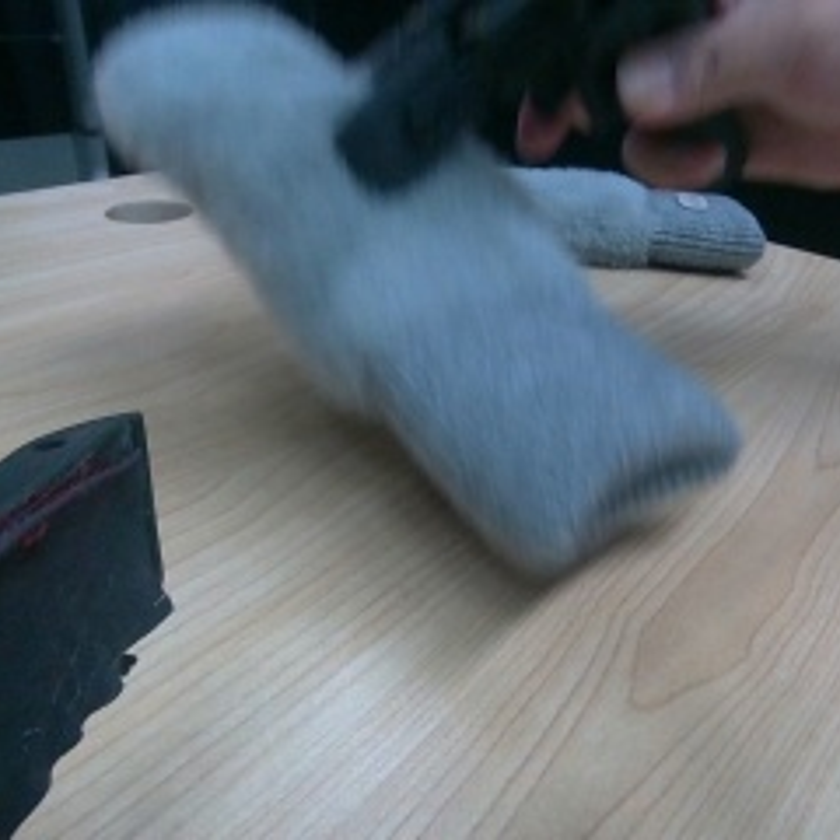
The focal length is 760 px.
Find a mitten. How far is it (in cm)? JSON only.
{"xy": [484, 334], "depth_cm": 19.0}
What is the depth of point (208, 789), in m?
0.14
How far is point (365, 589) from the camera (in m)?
0.19
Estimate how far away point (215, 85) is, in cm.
19.5
